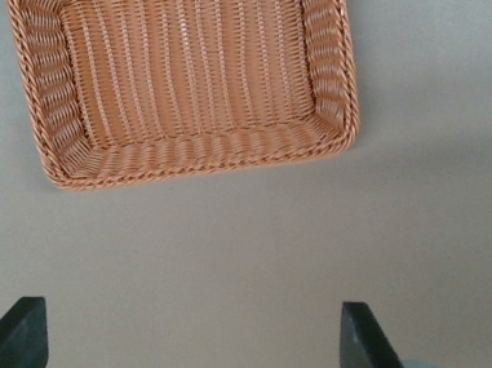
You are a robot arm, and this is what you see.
Cam view up-or-down from the gripper axis for the basket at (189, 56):
up
jaw tips to the basket forward along the approach axis:
0.42m
side shift to align with the basket:
left by 0.03m
